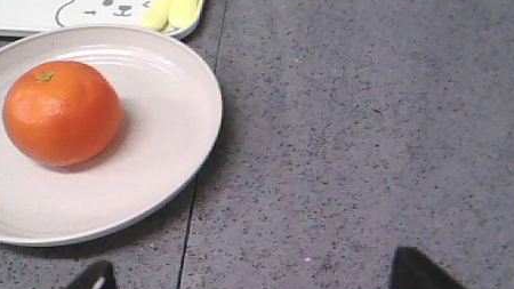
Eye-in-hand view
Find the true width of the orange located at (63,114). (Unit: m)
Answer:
0.070 meters.
